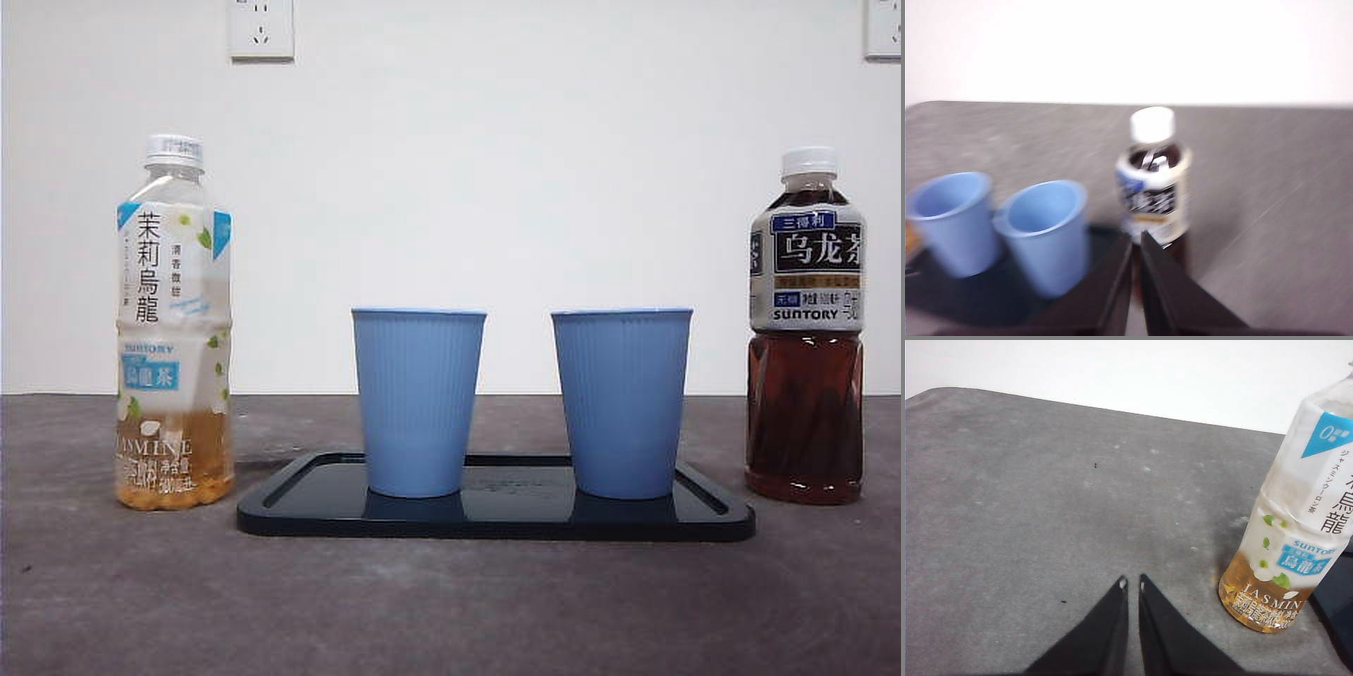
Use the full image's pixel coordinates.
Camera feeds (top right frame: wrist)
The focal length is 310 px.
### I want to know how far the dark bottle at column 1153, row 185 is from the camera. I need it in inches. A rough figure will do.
10

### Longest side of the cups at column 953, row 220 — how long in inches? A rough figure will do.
5

